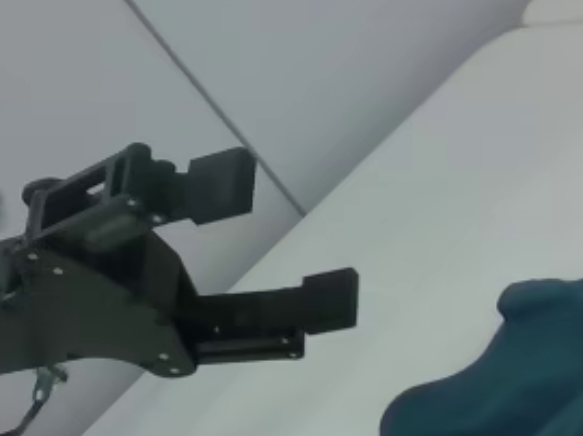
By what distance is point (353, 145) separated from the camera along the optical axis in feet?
2.982

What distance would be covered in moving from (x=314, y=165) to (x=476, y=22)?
5.99 inches

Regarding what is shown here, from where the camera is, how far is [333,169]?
0.907m

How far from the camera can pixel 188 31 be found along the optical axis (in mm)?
844

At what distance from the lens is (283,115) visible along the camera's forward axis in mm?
883

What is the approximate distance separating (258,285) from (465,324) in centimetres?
23.7

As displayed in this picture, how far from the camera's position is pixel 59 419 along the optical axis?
0.844m

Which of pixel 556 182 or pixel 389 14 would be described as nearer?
pixel 556 182

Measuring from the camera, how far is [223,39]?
0.856 metres

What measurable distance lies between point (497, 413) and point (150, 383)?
0.337m

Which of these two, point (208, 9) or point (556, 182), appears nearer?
point (556, 182)

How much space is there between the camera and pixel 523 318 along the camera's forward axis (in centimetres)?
56.3

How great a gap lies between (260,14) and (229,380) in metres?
0.265

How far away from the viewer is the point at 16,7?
792 millimetres

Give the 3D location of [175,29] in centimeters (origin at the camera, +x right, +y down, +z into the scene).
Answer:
(-7.4, -12.1, 84.0)

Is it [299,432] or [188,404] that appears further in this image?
[188,404]

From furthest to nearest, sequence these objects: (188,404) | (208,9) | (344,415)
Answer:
1. (208,9)
2. (188,404)
3. (344,415)

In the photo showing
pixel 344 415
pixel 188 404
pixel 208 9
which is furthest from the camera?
pixel 208 9

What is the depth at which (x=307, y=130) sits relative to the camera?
2.930 feet

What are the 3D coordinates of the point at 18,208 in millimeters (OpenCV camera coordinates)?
(-172, -6, 814)

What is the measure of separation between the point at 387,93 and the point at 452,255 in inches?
10.78

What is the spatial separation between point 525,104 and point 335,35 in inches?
7.27

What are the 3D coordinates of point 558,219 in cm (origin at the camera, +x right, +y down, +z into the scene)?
(12.2, 0.1, 61.6)
